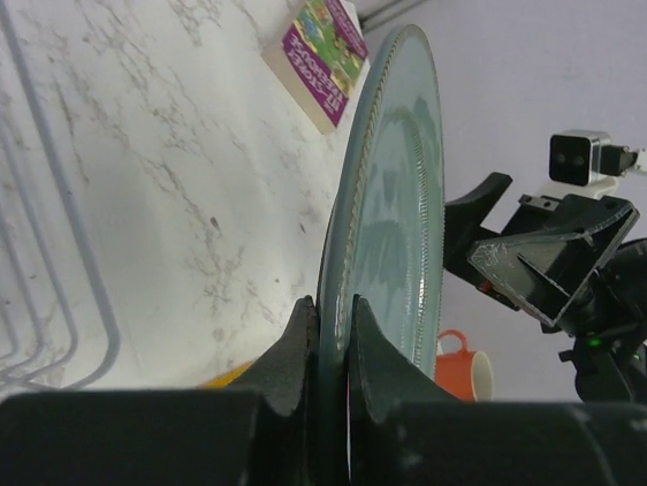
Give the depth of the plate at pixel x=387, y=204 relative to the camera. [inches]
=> Close to 7.8 in.
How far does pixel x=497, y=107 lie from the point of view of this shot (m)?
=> Estimated at 0.715 m.
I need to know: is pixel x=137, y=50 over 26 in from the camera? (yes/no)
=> no
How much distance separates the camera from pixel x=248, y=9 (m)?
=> Its depth is about 0.541 m.
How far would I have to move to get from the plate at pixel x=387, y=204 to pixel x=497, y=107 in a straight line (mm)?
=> Just about 608 mm.
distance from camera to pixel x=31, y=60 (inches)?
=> The camera is 13.3 in from pixel x=31, y=60.
